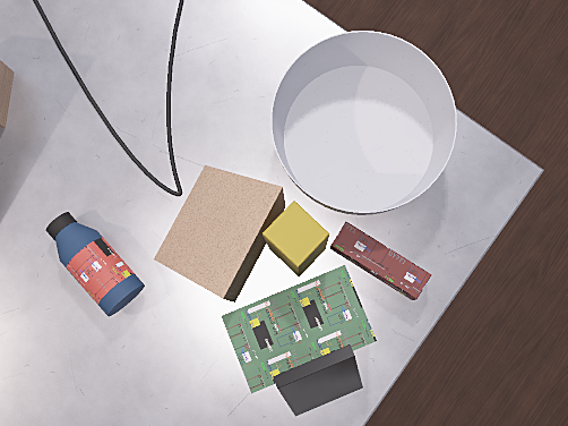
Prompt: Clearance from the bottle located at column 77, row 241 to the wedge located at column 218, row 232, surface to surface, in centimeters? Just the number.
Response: 2.6

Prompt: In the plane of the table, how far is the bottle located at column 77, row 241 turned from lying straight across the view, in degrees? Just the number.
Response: 48

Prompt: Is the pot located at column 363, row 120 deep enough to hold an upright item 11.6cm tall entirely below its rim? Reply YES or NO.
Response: NO

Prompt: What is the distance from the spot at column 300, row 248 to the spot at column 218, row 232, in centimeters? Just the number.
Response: 11.6

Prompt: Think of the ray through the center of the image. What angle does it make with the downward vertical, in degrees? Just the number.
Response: 7

